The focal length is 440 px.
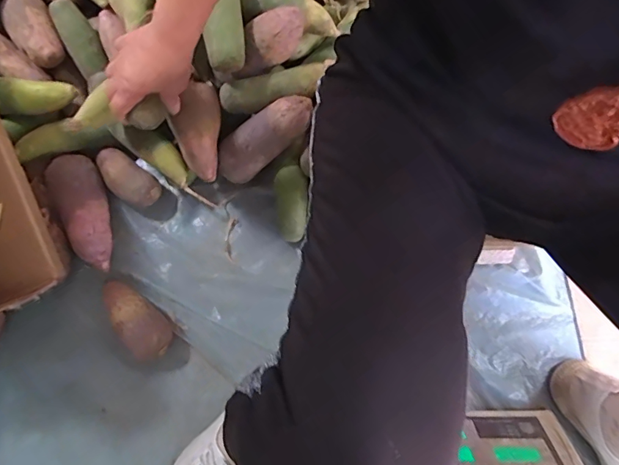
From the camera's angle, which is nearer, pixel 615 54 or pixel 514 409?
pixel 615 54

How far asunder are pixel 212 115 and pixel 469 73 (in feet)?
1.459

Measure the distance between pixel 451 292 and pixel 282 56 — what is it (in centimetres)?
48.4

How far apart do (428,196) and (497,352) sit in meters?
0.429

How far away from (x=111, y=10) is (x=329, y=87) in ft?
1.609

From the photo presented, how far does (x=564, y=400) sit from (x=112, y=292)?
674 mm

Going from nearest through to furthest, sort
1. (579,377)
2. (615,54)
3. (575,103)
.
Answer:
(615,54)
(575,103)
(579,377)

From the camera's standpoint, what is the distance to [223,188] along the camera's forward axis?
719 millimetres

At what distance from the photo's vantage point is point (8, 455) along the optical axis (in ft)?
1.990

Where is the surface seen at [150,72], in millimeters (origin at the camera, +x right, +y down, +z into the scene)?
(-165, -165, 443)

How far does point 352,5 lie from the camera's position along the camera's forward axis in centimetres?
73.2

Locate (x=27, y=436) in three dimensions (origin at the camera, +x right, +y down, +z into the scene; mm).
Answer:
(-414, 298, 620)

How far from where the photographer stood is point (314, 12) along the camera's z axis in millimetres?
686

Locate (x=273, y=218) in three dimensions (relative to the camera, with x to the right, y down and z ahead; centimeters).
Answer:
(-6.0, -2.3, 71.1)

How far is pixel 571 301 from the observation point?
27.03 inches

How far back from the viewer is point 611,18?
0.198m

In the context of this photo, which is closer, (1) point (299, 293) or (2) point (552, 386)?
(1) point (299, 293)

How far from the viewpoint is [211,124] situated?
2.100 feet

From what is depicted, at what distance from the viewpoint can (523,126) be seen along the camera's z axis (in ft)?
0.972

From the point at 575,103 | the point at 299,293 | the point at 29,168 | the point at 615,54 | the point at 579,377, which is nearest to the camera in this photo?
the point at 615,54

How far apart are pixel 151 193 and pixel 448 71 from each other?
0.512 meters

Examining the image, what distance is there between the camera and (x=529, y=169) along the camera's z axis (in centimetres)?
32.5

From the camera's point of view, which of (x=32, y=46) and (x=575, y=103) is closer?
(x=575, y=103)
